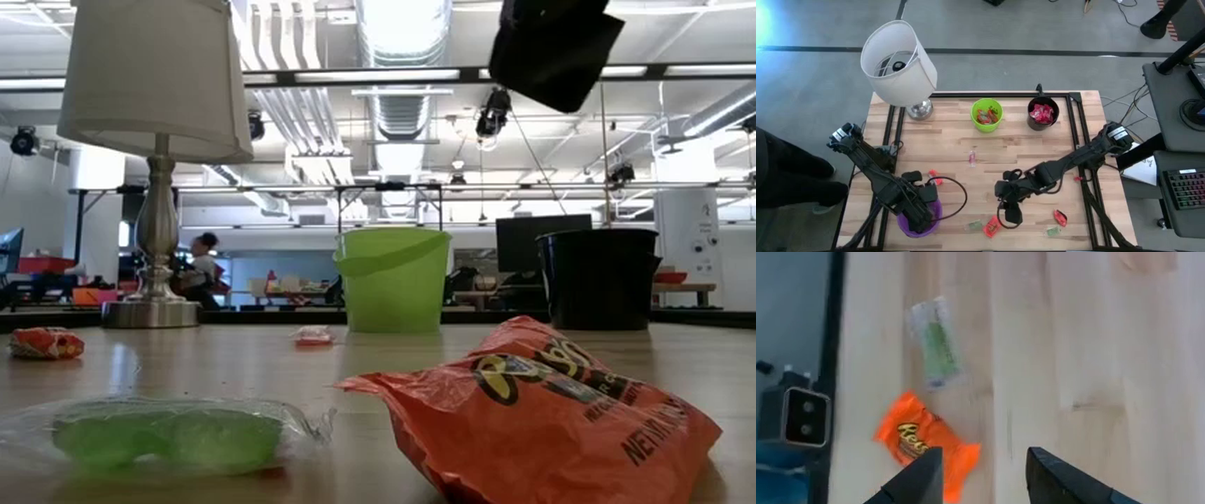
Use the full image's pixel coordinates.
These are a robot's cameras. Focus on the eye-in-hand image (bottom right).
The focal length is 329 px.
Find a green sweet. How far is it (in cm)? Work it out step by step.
Pixel: (932, 343)
Endpoints: (920, 347), (952, 338)
Apparent span = √((952 - 920)² + (347 - 338)²) = 33 px
Physical span ≈ 2.7 cm
Distance = focal length × physical span / apparent span = 329 × 2.7 / 33 = 26.9 cm
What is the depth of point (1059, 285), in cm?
24.8
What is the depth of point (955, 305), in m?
0.271
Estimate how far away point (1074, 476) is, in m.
0.081
